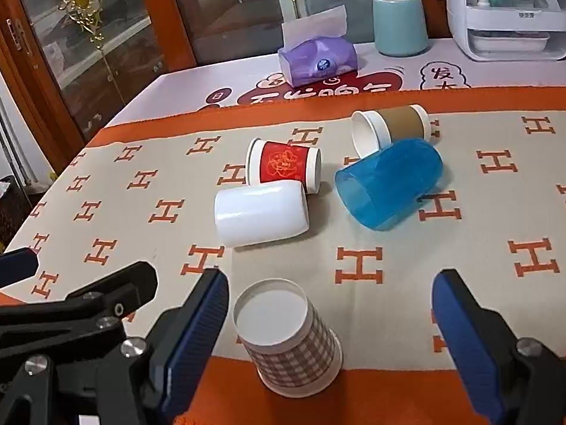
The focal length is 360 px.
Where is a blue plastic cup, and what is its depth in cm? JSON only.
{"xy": [380, 189], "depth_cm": 34.5}
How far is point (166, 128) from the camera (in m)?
0.641
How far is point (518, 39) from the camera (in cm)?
59.3
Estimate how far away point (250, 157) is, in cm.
40.0
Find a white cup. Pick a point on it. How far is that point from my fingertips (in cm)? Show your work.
Where the fingertips would meet: at (333, 278), depth ≈ 12.9 cm
White cup: at (264, 213), depth ≈ 35.6 cm
Forward = object depth - fingertip depth = 35.6 - 12.9 = 22.7 cm
Right of the fingertips ≈ -6.6 cm
Down from the fingertips ≈ -0.2 cm
Distance = √(forward² + right² + down²) = √(22.7² + (-6.6)² + (-0.2)²) = 23.6 cm
